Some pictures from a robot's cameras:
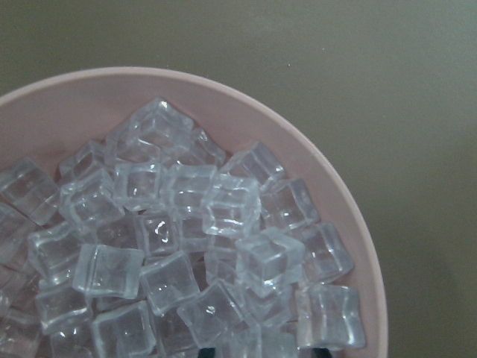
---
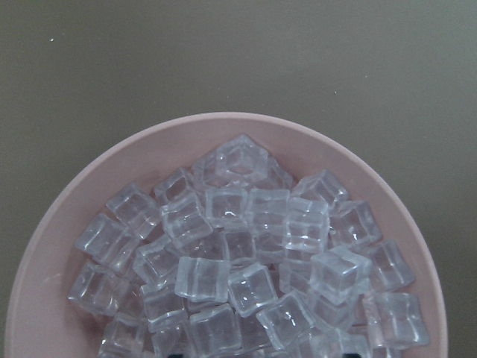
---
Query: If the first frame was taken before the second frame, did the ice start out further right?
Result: no
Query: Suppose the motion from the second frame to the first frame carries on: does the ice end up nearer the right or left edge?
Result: left
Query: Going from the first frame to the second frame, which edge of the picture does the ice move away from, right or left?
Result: left
